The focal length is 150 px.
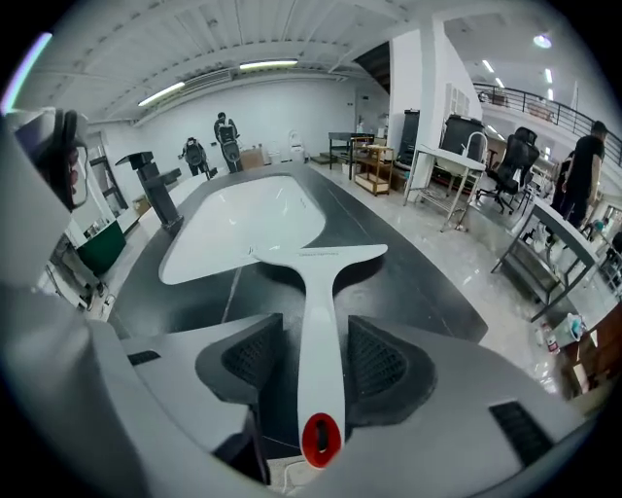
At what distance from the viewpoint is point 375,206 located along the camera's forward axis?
6.037 ft

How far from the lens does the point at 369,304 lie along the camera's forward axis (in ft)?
0.424

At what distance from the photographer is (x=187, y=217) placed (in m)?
0.315

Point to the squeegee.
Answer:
[319, 281]

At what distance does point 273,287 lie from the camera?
0.494 ft

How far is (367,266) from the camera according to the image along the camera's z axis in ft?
0.515

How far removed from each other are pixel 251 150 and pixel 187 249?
4341 millimetres

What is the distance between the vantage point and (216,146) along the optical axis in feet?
11.265

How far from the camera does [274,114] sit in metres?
3.317

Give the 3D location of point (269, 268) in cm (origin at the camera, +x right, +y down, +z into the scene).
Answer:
(-5.0, 2.7, 16.6)

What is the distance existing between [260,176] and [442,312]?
2.074 feet

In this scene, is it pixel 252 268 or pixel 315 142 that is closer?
pixel 252 268

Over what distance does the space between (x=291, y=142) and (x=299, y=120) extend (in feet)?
2.394

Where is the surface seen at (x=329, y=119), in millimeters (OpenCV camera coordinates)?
(536, -3935, 3749)

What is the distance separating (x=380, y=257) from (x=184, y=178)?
587.3 cm

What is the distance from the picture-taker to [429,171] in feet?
5.245

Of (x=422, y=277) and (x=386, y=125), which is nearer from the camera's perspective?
(x=422, y=277)

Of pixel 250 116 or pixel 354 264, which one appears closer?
pixel 354 264
